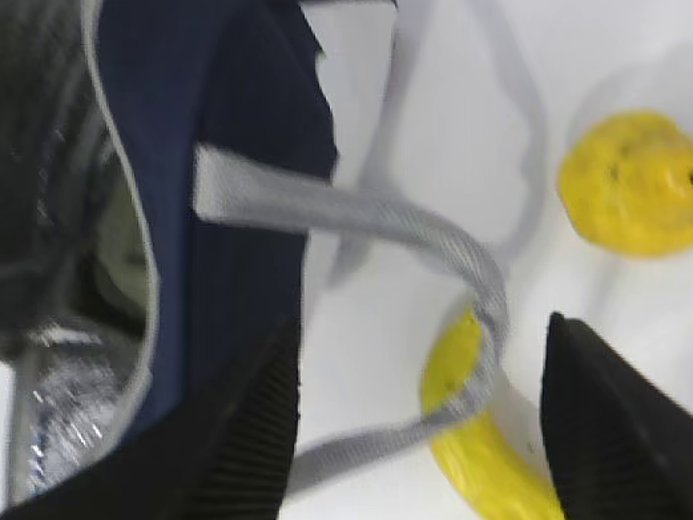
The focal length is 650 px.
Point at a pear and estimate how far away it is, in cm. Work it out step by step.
Location: (639, 186)
Opposite edges: (604, 119), (676, 253)
Apparent size = √((676 - 604)² + (253 - 119)²) = 152 px
Actual size ≈ 7.0 cm
Depth = focal length · actual size / apparent size = 650 · 7.0 / 152 = 29.9 cm
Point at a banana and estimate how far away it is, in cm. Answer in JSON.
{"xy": [487, 464], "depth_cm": 31.0}
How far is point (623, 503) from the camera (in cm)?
8.2
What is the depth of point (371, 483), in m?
0.360
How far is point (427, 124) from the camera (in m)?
0.379
